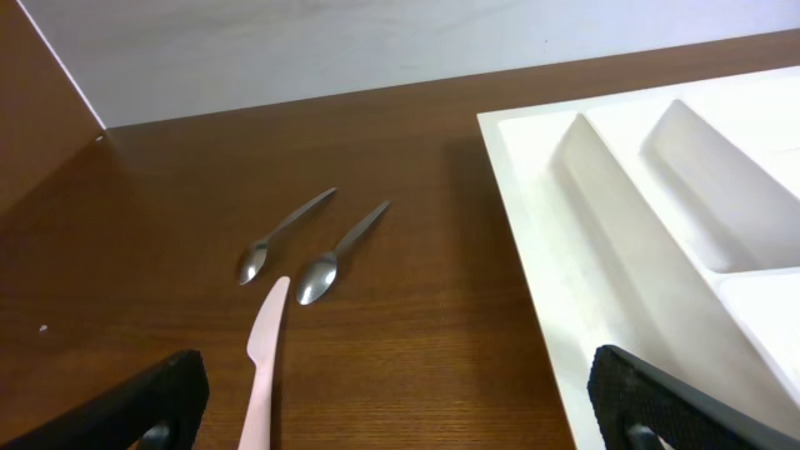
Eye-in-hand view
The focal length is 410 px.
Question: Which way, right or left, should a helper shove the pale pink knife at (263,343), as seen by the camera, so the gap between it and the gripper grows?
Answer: left

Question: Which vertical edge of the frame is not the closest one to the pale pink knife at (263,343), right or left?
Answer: right

